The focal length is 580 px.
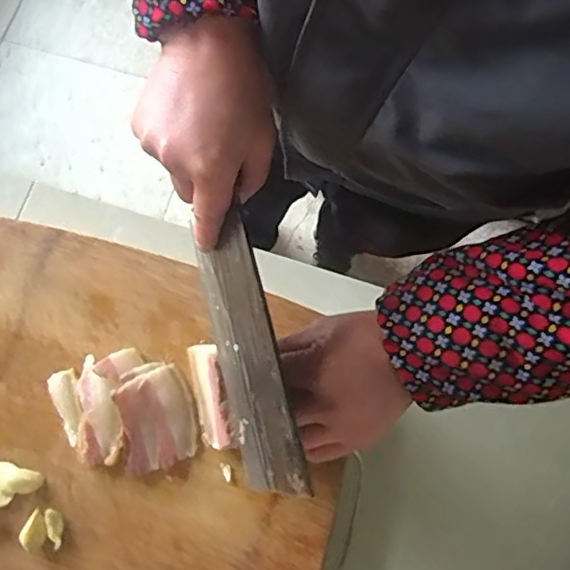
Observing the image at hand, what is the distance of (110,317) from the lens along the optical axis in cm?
50.3

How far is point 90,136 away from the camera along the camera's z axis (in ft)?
4.347

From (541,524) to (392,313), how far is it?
25.1 cm

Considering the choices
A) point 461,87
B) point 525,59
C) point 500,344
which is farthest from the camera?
point 500,344

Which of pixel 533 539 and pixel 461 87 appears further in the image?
pixel 533 539

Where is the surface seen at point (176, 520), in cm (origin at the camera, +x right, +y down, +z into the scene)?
(-8.6, 17.7, 47.9)

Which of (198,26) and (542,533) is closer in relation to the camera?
(198,26)

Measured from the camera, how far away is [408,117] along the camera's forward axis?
32.0cm

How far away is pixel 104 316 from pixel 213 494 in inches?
6.58

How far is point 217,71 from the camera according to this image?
0.326 meters

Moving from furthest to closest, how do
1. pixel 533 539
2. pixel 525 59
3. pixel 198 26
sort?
pixel 533 539, pixel 198 26, pixel 525 59

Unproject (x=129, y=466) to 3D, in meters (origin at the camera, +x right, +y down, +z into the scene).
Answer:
(-0.122, 0.137, 0.473)

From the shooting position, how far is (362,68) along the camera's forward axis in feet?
0.997

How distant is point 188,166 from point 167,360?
221mm

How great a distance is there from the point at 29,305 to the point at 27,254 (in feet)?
0.150

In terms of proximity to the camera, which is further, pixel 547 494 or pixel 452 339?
pixel 547 494

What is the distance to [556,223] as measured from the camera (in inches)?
14.44

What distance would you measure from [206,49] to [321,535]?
366 millimetres

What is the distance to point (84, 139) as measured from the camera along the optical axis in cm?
132.5

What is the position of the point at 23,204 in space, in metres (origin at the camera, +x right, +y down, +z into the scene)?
(-0.260, -0.080, 0.556)

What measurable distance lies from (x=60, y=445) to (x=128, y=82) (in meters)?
1.069

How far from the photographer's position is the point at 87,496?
0.483m

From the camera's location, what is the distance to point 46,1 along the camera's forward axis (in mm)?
1406
